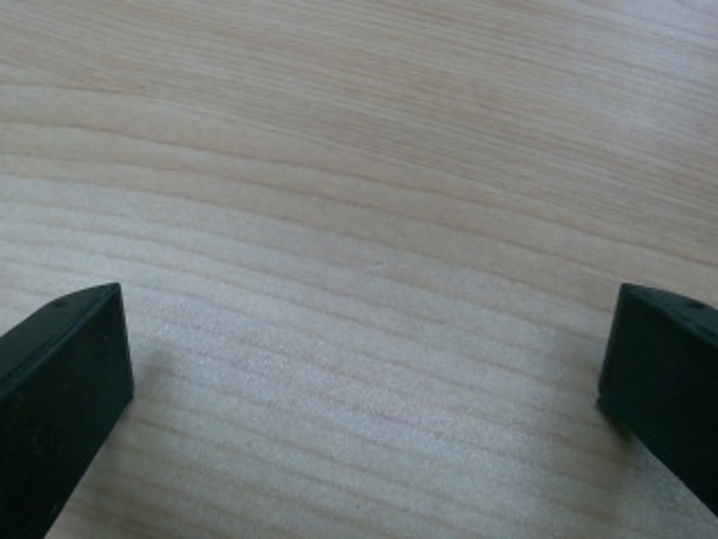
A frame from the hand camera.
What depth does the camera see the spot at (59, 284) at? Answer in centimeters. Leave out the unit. 10
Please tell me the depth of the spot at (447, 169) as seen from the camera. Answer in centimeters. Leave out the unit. 12
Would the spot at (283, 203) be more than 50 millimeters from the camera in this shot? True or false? true
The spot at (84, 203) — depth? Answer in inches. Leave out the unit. 4
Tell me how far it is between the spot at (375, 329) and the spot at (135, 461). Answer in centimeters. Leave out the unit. 5
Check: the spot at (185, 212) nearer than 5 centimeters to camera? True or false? false
